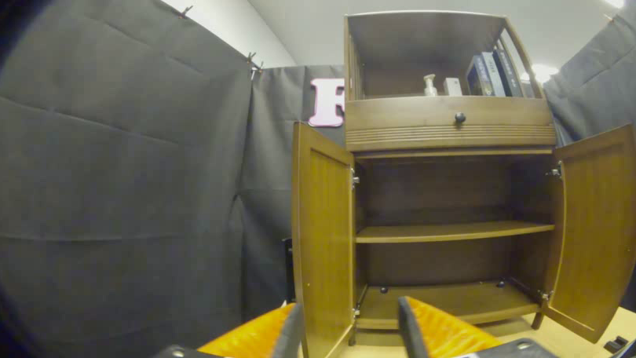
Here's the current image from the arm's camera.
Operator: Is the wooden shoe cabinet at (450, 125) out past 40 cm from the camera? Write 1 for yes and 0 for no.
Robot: 1
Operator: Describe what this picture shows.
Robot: A tall wooden cabinet with its lower doors open stands near dark fabric curtains, with two orange gripper fingers at the bottom of the view.
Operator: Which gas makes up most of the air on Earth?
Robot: Nitrogen
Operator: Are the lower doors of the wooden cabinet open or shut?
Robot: Both are open
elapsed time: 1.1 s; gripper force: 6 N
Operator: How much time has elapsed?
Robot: 1.1 s
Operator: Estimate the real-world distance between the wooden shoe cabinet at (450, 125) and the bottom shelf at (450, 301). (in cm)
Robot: Roughly 65.5 cm in a straight line.
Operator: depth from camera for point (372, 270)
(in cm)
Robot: 89.4 cm, roughly.
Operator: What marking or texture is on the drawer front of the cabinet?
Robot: It has thin horizontal grooves running across its lower part.
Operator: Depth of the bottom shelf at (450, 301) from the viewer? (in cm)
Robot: 67.1 cm or so.
